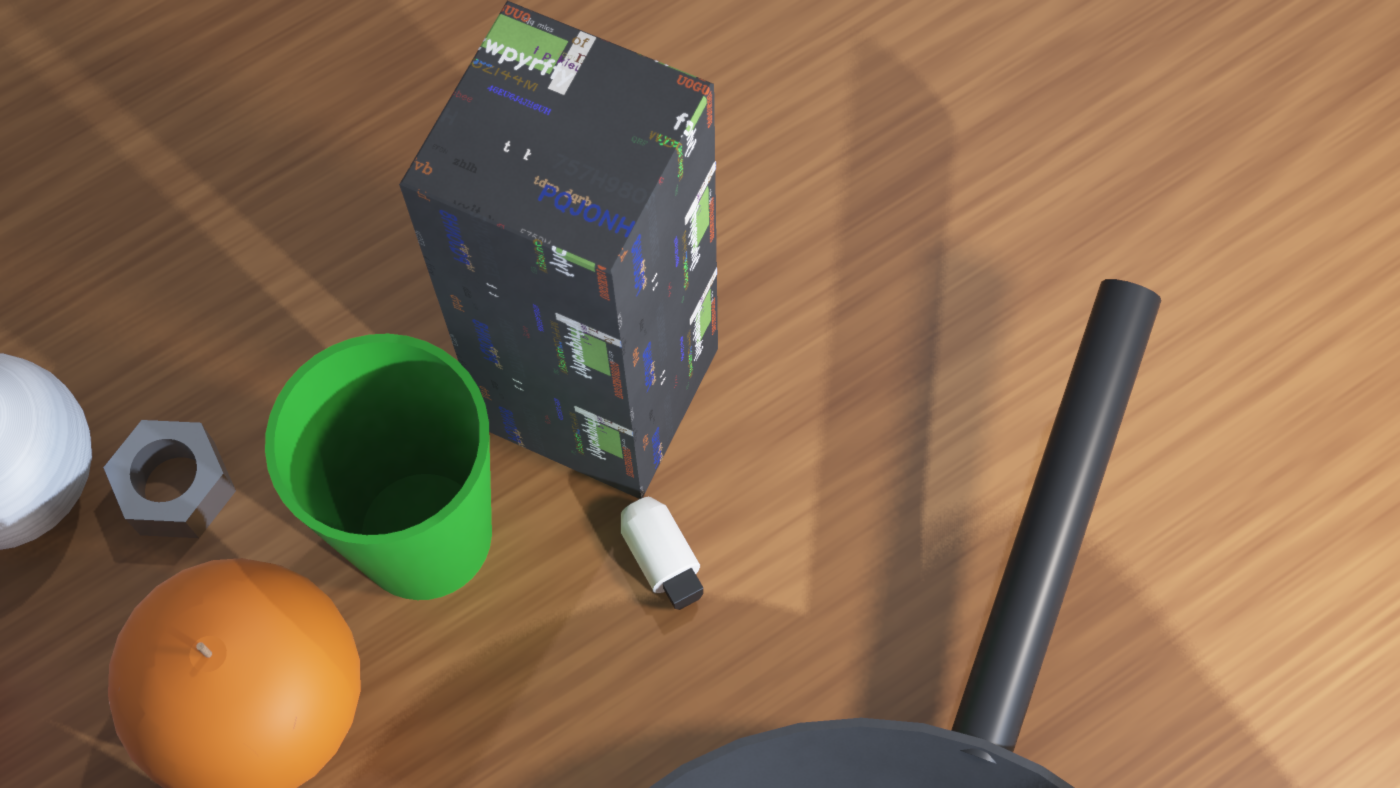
Need depth of the plug near column 661, row 551 from the camera.
0.716 m.
Of the two, the nut near column 155, row 451 and the box near column 574, row 242, which one is farther back?
The nut.
Is the spot at column 591, row 271 or the spot at column 1111, row 652 the nearer one?
The spot at column 591, row 271.
I need the actual distance from the plug near column 661, row 551 to the cup near column 388, row 461, not the on-screen one.
0.106 m.
please estimate depth for the spot at column 1227, row 247
0.776 m.
Check whether the distance from the camera to the cup near column 388, row 461 is below 0.5 m.
No.
